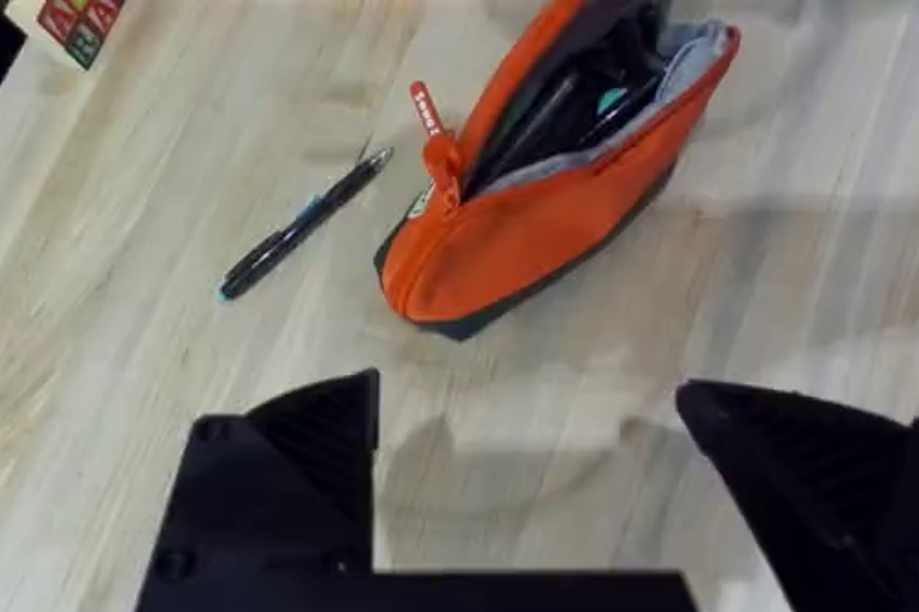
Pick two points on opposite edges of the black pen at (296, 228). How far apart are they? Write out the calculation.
Real span ≈ 14.4 cm
Edge pixels: (221, 295), (386, 150)
Span in the image = √((386 - 221)² + (295 - 150)²) = 220 px
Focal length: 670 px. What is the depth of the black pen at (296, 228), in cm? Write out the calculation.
Depth = focal length · real span / span in the image = 670 · 14.4 / 220 = 43.9 cm
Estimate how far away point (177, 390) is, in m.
0.432
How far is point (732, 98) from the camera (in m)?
0.401
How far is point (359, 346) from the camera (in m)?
0.413
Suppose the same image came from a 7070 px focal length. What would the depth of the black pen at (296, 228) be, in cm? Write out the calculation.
Depth = focal length · real span / span in the image = 7070 · 14.4 / 220 = 462.8 cm
